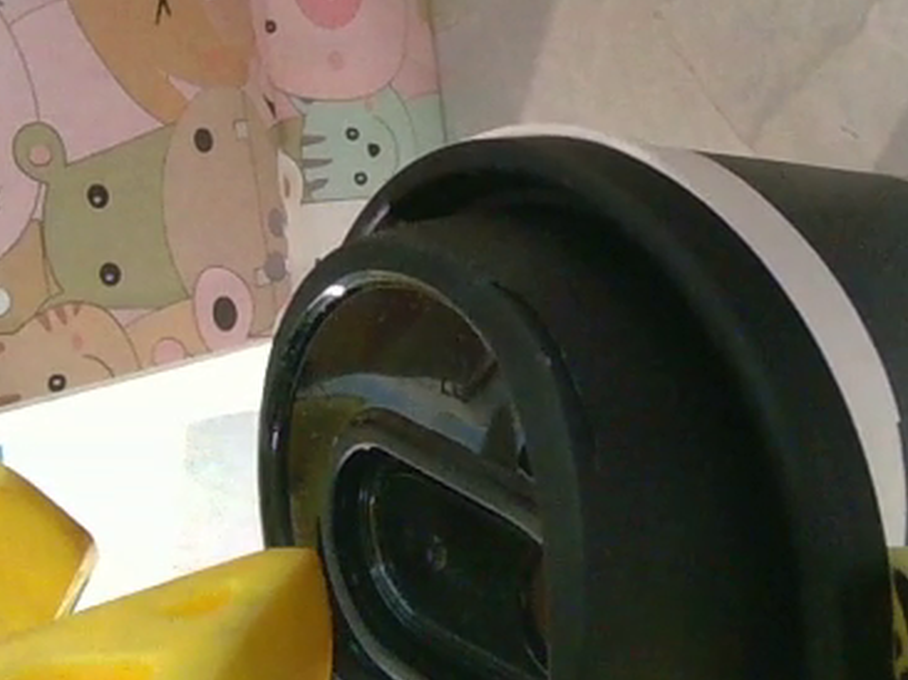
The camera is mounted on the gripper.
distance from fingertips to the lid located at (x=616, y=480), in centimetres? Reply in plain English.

Measured at the fingertips, my distance to the lid located at (x=616, y=480) is 1.6 cm.

